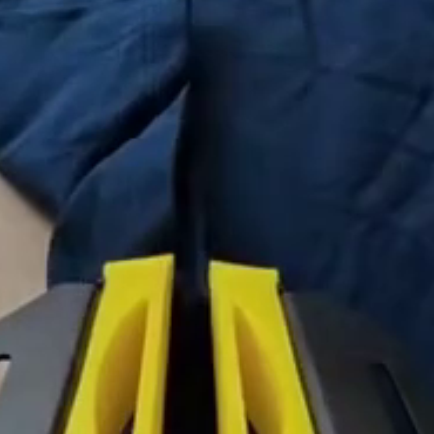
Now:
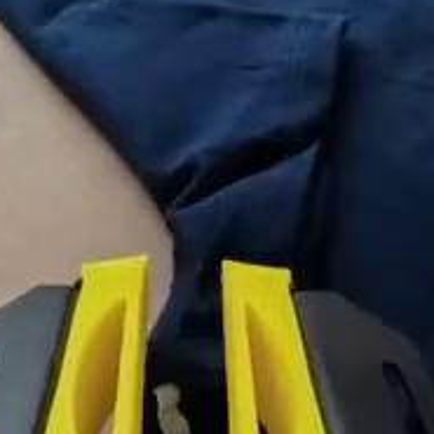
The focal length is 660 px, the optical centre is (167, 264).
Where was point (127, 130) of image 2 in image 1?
[1, 146]
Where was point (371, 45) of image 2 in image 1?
[222, 27]
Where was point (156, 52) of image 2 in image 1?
[16, 72]
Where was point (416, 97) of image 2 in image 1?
[267, 68]
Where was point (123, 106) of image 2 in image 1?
out of view
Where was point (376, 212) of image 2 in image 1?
[228, 182]
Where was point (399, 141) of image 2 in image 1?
[250, 112]
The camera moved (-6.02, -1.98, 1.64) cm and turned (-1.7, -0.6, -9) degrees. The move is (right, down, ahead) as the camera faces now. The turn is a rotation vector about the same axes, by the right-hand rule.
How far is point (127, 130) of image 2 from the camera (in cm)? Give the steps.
Same point in image 1: (1, 146)
Lens distortion: too large to triangulate
Depth ≈ 32.8 cm
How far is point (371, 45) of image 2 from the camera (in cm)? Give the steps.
Same point in image 1: (222, 27)
Lens distortion: too large to triangulate
Depth ≈ 36.7 cm
